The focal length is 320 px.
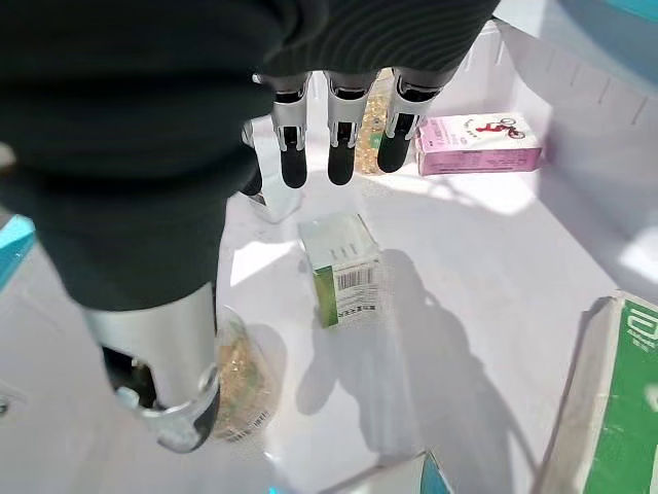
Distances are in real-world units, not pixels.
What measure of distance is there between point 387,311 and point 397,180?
0.472 feet

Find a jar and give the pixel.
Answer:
[243, 386]

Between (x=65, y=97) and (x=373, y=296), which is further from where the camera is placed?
(x=373, y=296)

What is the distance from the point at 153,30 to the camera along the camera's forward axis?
4.1 cm

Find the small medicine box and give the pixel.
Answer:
(344, 269)

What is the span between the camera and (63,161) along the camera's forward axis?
44 millimetres

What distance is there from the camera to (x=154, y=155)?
4.8cm

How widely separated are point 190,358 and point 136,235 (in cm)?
3.2

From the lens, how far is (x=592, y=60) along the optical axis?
20.7 cm

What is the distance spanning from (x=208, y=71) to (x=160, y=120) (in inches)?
0.40

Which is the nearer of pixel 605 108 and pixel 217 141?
pixel 217 141

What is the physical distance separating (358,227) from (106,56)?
0.161 meters

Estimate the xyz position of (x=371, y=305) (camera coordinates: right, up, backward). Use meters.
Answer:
(0.032, -0.037, -0.215)

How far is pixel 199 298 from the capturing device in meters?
0.065

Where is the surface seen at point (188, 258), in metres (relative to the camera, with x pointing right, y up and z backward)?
(-0.025, -0.001, -0.058)

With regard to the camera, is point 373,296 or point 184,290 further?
point 373,296

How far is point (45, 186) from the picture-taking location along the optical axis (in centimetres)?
4.5

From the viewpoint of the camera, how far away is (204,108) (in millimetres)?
48

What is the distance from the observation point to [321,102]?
0.330 m
